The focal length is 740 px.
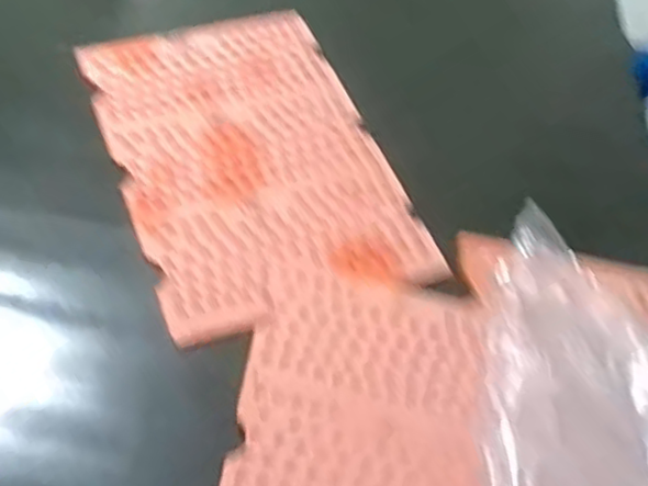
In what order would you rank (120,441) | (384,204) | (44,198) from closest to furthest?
(120,441) < (44,198) < (384,204)

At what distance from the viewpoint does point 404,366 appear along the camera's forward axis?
708 mm

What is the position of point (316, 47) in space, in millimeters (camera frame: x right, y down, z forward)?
(-12, -239, 891)

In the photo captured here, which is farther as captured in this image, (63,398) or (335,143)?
(335,143)

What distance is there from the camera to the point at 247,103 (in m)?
0.820

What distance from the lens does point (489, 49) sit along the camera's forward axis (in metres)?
1.191

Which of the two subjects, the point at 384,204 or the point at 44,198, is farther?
the point at 384,204

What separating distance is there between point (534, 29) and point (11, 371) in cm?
90.7

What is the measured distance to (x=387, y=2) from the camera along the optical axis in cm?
119.4

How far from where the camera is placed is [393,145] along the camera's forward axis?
121.9cm

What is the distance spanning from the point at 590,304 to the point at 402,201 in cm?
19.5

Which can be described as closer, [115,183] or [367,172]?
[115,183]

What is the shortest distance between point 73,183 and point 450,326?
395mm

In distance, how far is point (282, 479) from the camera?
629 millimetres

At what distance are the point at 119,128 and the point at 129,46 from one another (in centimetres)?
11.9

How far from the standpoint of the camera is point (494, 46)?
1187mm

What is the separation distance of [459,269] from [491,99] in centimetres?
51.0

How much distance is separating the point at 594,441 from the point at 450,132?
617mm

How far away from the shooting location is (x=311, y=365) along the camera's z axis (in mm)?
687

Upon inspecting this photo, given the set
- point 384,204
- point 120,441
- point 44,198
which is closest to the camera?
point 120,441

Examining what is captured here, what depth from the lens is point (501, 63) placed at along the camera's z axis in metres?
1.189

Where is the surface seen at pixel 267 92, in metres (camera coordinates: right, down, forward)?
(-0.067, -0.173, 0.835)

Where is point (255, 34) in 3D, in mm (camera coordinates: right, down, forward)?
(-85, -254, 876)
